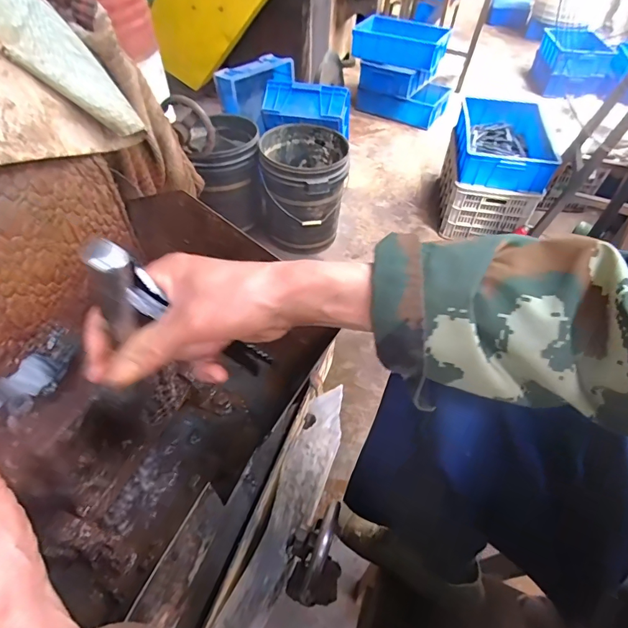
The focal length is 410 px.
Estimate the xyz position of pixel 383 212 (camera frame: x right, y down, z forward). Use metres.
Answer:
(0.371, -0.536, 2.183)

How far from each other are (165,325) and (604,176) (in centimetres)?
244.6

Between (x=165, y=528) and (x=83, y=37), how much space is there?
0.571 meters

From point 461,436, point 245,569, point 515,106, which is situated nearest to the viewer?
point 461,436

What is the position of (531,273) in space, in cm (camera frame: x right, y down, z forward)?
(14.8, -2.7, 28.0)

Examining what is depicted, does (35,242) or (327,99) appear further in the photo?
(327,99)

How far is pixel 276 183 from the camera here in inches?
65.11

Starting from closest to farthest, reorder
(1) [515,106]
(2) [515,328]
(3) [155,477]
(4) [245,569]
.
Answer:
1. (2) [515,328]
2. (4) [245,569]
3. (3) [155,477]
4. (1) [515,106]

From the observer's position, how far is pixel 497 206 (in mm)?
1859

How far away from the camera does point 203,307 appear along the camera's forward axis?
27.0cm

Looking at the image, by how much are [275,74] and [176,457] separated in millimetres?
2123

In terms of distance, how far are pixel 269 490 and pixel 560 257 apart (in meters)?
0.358

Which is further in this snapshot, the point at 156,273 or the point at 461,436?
the point at 461,436

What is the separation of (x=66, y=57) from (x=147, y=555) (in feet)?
1.749

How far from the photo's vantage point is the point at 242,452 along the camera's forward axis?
0.525 meters

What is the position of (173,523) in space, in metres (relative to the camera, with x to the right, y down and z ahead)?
(-0.159, 0.237, 0.464)

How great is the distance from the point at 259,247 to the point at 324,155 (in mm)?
1557

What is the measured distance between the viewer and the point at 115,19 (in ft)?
5.323

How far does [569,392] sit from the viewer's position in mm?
273

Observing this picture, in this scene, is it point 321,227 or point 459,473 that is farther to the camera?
point 321,227

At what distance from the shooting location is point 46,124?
41.3cm

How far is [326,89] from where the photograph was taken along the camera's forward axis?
1826 mm

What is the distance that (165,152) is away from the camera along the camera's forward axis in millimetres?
621
